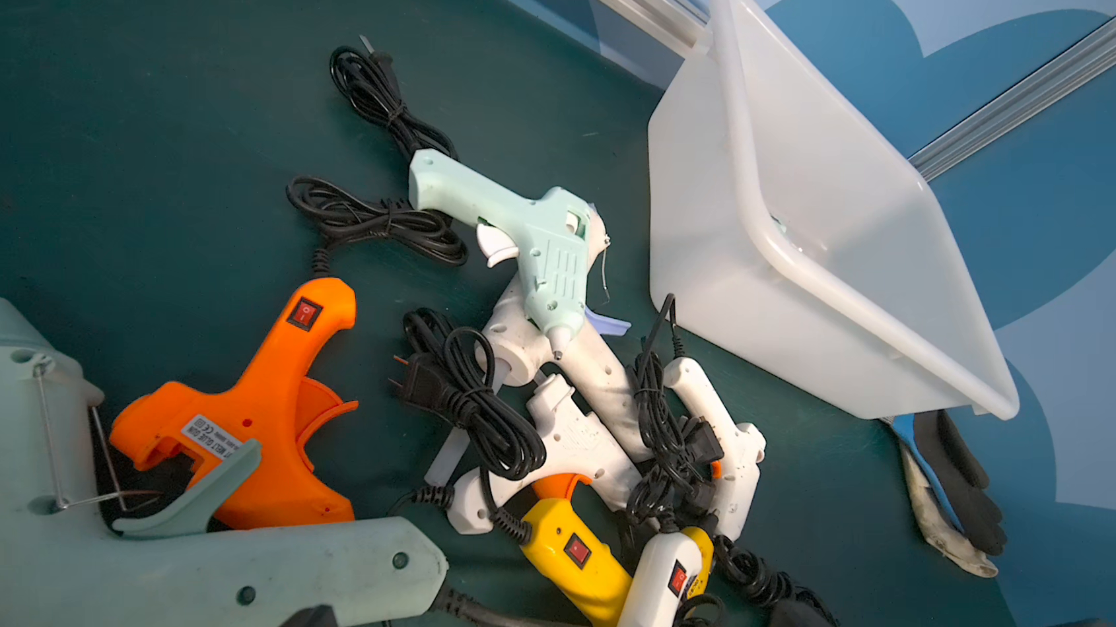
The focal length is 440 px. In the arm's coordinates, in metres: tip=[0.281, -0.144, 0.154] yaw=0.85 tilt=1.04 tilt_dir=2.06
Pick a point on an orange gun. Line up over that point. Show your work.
Orange gun: pixel (279, 405)
Going straight down, the gripper lands at: (432, 595)
Offset right in the image ~ -0.065 m
Offset up in the image ~ 0.065 m
Image right, in the arm's axes = (cos(yaw), sin(yaw)) = (cos(0.85), sin(0.85)) = (0.660, 0.751)
Image up, in the arm's axes = (-sin(yaw), cos(yaw)) = (-0.751, 0.660)
Move = offset right * image right + offset up * image up = -0.065 * (0.660, 0.751) + 0.065 * (-0.751, 0.660) = (-0.092, -0.006) m
New position = tip + move = (0.281, -0.144) + (-0.092, -0.006) = (0.189, -0.150) m
Length of the move = sqrt((-0.092)**2 + (-0.006)**2) = 0.092 m
Already lined up (within 0.02 m)? 0.092 >= 0.02, so no
